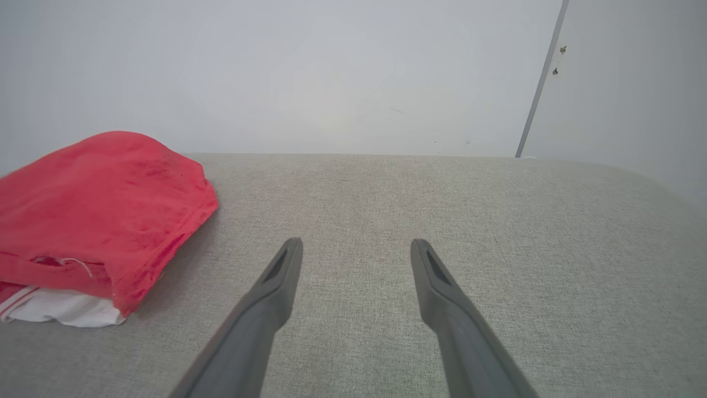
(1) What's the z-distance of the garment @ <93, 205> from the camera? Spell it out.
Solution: nineteen centimetres
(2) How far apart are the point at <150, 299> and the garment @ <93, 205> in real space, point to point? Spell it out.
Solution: eight centimetres
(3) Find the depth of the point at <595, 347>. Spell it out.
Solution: sixteen centimetres
